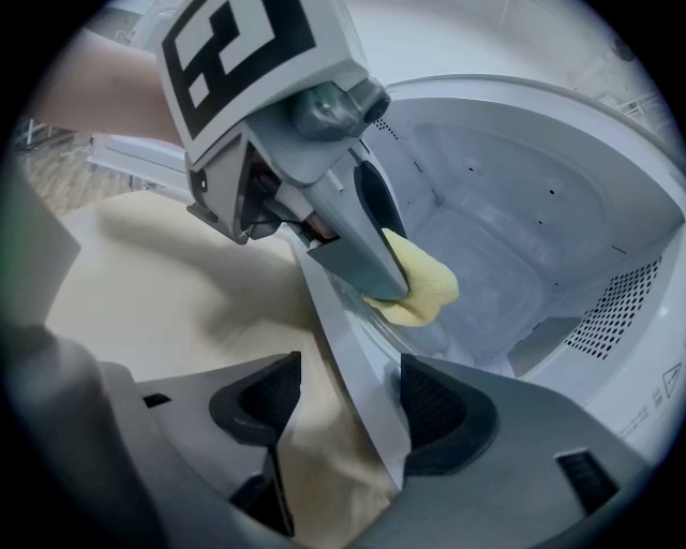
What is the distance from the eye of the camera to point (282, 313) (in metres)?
0.143

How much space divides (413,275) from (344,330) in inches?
2.64

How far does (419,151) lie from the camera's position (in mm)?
199

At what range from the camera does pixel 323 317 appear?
129mm

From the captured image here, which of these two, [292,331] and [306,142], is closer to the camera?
[306,142]

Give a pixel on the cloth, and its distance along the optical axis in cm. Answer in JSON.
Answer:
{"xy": [419, 287], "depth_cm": 12.2}

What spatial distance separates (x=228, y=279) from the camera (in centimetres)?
13.3

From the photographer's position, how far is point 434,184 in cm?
26.3

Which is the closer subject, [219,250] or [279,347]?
[279,347]

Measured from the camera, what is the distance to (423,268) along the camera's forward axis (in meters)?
0.120

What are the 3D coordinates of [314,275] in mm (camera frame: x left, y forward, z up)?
(28, 151, -1)

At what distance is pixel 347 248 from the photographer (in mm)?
95

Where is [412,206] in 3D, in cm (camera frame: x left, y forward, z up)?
(-13.9, 30.4, 13.8)

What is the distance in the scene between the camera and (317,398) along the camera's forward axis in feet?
0.326

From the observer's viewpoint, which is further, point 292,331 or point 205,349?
point 292,331

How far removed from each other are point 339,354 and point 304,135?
13.4cm

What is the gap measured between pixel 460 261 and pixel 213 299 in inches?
14.84

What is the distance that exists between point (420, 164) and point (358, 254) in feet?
0.805
